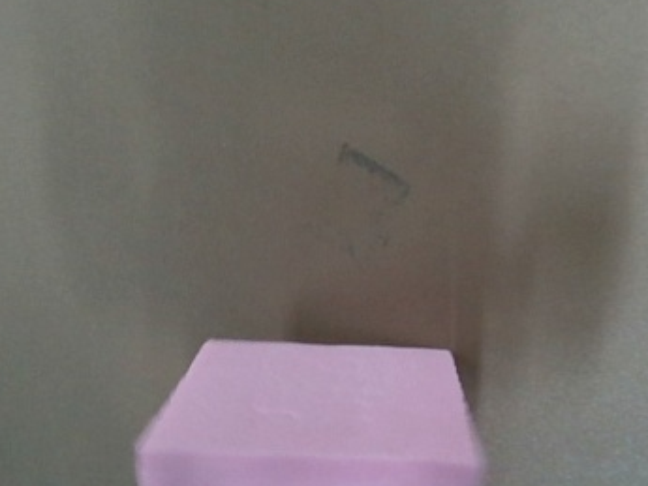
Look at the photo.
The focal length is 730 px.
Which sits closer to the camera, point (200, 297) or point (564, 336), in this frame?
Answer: point (564, 336)
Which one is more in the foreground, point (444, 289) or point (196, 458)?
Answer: point (196, 458)
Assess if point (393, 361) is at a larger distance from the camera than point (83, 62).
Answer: No.
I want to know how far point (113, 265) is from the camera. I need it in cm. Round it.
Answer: 21
